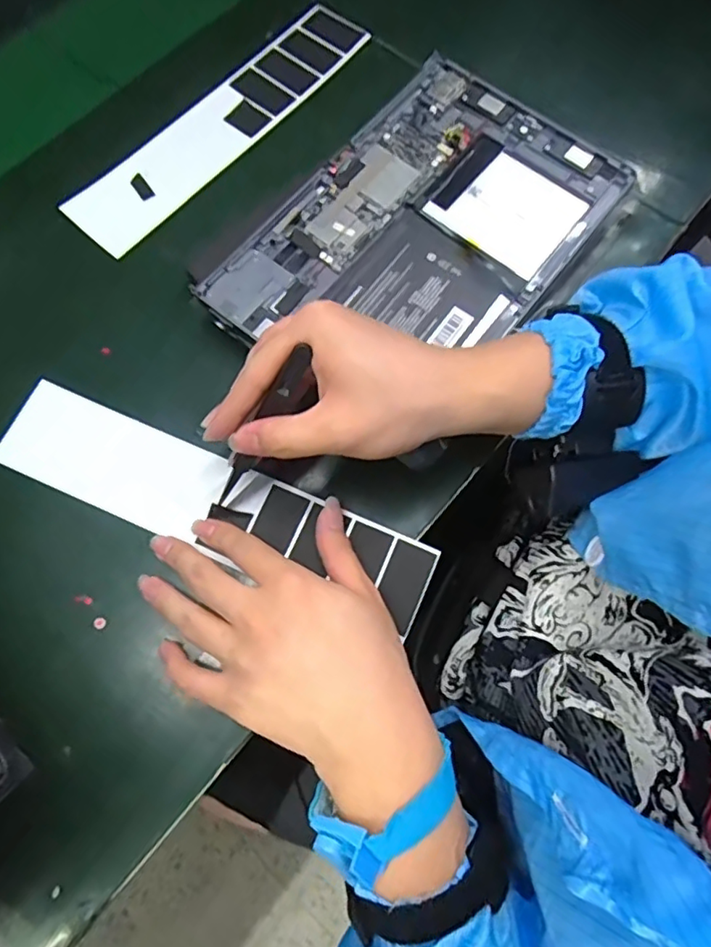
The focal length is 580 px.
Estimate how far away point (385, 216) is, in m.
0.36
